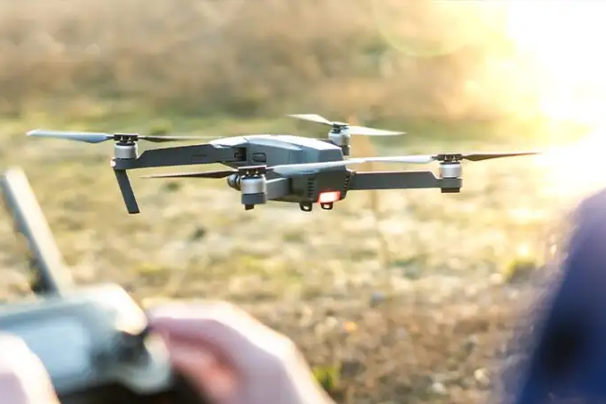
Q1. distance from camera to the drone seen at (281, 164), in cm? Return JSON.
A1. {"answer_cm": 128}

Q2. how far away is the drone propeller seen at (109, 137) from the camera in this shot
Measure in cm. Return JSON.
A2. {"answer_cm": 149}

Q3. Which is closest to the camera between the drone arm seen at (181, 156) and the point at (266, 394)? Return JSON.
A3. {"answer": "point at (266, 394)"}

